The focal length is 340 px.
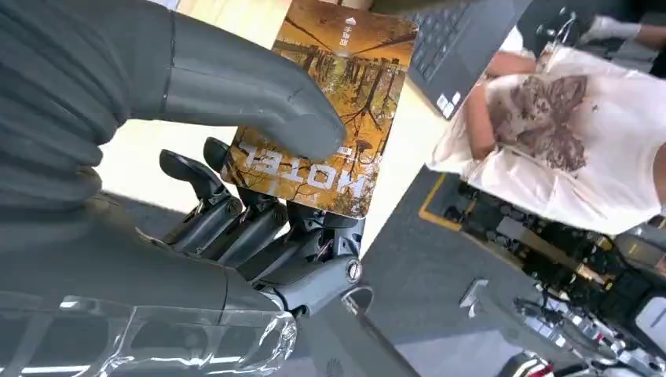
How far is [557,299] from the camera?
1722 millimetres

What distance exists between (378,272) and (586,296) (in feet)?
3.367

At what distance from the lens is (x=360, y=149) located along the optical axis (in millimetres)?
120

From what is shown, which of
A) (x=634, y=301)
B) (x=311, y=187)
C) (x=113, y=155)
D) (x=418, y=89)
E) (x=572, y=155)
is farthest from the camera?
(x=634, y=301)

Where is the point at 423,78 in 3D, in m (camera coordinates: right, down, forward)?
(0.126, -0.157, 0.475)

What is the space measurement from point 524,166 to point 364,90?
0.816 m

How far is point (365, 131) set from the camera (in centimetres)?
12.1

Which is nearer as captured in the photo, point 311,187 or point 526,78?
point 311,187

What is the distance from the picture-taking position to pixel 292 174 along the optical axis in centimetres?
12.0

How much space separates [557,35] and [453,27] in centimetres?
194.4

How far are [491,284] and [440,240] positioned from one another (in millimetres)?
1352

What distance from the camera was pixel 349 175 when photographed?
0.390ft

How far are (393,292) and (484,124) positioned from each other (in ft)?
5.394

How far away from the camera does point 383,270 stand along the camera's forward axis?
2061 mm

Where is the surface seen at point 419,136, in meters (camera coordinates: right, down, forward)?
(0.140, -0.089, 0.550)

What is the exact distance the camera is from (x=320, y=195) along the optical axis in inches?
4.66

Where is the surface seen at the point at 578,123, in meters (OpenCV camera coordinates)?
(0.543, -0.150, 0.747)

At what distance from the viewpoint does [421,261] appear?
230.0 centimetres

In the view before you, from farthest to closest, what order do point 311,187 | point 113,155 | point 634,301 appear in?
1. point 634,301
2. point 113,155
3. point 311,187

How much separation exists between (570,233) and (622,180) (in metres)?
1.227

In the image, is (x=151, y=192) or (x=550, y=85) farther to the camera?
(x=550, y=85)

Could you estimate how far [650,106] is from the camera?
685 mm

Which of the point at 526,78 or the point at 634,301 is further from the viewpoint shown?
the point at 634,301
